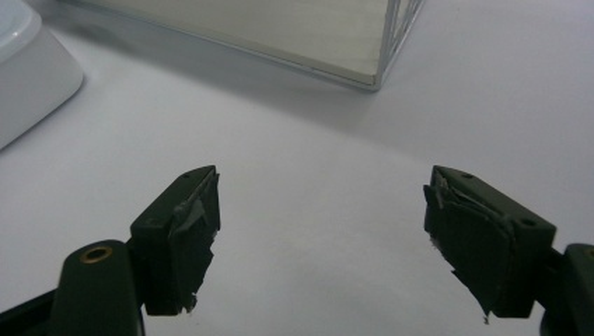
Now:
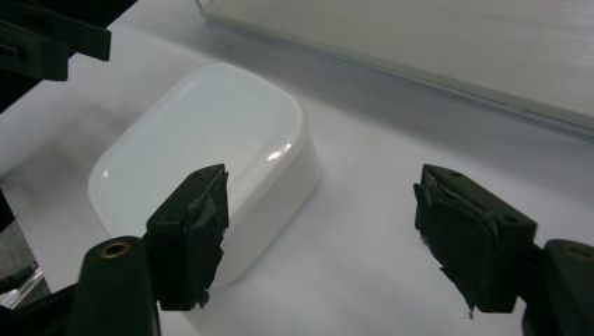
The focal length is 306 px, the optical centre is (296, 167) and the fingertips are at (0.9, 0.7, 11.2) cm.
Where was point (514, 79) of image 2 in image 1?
[306, 44]
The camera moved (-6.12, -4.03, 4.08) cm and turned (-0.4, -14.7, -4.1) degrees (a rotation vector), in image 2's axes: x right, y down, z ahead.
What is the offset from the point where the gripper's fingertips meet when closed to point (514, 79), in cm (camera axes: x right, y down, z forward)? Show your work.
Same point in image 1: (306, 44)
Lens distortion: small
With the camera's turn undone = (306, 44) rotated by (0.4, 14.7, 4.1) degrees = (397, 40)
Parallax in x = 397 − 514 = -117 px
Pixels from centre = 397 − 296 = 101 px
Depth = (focal length × move right − pixels from centre × move ahead) / parallax = (306 × (-6.12) − 101 × 4.08) / (-117) = (-1872.72 − 412.08) / (-117) = -2284.8 / (-117) = 19.5 cm
Right of the camera ≈ 14.1 cm
Down from the camera ≈ -5.7 cm
Offset = (right, down, depth) − fingertips = (14.1, -5.7, 19.5) − (0.9, 0.7, 11.2) = (13.2, -6.4, 8.3) cm
Would the fingertips close on that exact spot? no
